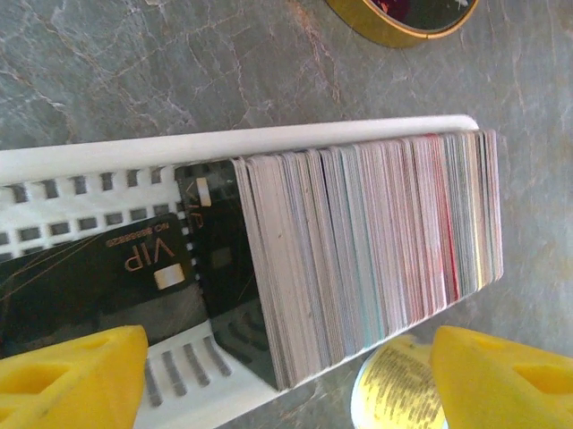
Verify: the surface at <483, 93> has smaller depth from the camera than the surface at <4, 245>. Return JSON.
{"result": false}
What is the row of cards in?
A white perforated tray
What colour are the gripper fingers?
Yellow
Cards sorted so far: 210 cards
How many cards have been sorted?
210 cards have been sorted so far.
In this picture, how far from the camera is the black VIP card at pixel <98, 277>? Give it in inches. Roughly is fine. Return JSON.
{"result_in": 5}
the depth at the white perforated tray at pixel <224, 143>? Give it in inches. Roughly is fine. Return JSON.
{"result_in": 5}
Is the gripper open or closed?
The gripper is open.
